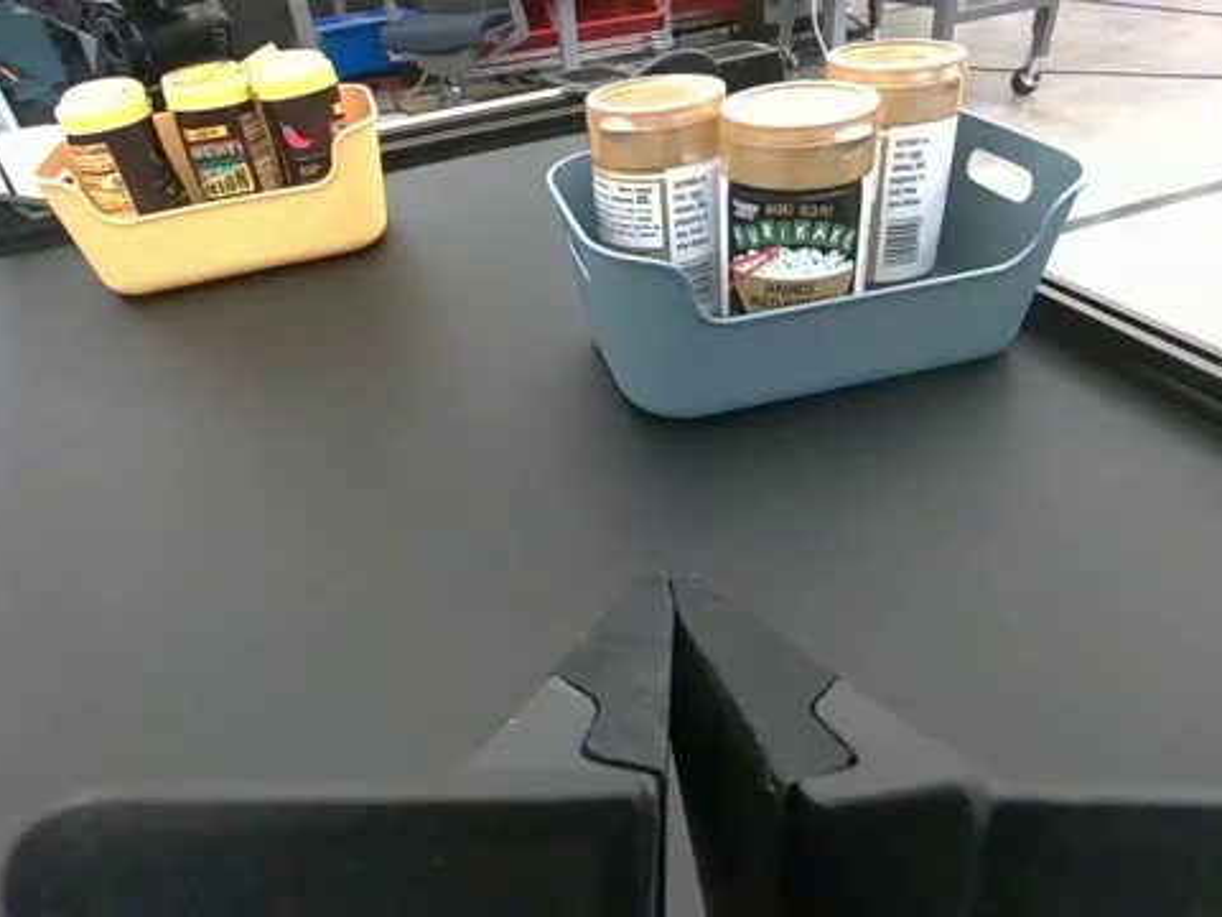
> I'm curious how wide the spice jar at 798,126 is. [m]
0.054 metres
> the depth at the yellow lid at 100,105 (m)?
0.464 metres
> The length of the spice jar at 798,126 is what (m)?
0.083 metres
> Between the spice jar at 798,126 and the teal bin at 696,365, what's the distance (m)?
0.092 metres
